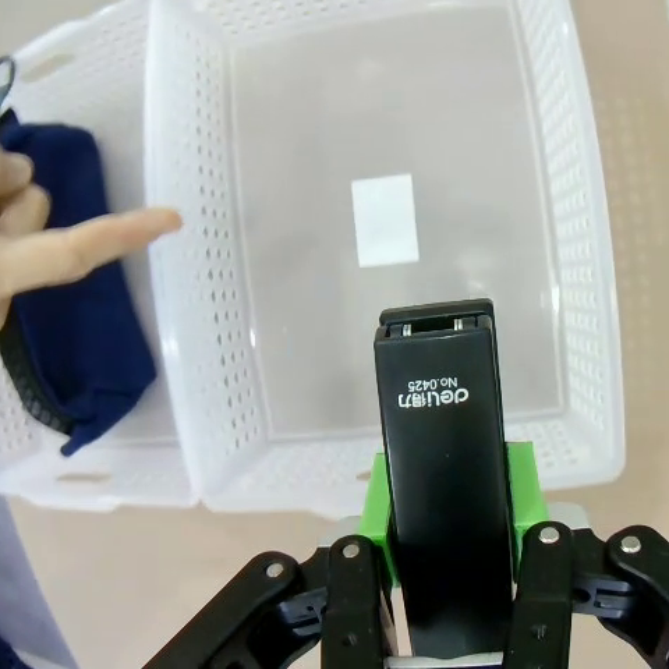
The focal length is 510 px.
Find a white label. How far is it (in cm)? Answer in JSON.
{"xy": [381, 201], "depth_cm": 28.7}
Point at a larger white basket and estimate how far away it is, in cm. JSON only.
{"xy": [285, 103], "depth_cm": 28.4}
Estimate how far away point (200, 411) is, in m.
0.248
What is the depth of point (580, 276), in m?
0.241
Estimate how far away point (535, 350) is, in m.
0.289
